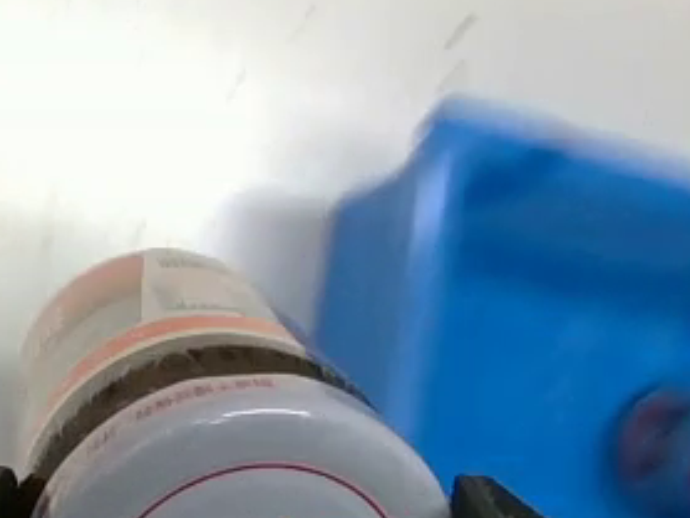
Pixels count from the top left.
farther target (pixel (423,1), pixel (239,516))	pixel (423,1)
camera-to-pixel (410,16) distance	395 millimeters
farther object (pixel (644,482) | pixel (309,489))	pixel (644,482)
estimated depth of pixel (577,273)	415 millimeters
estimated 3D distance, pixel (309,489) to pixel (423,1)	304 millimeters
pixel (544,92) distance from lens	415 millimeters
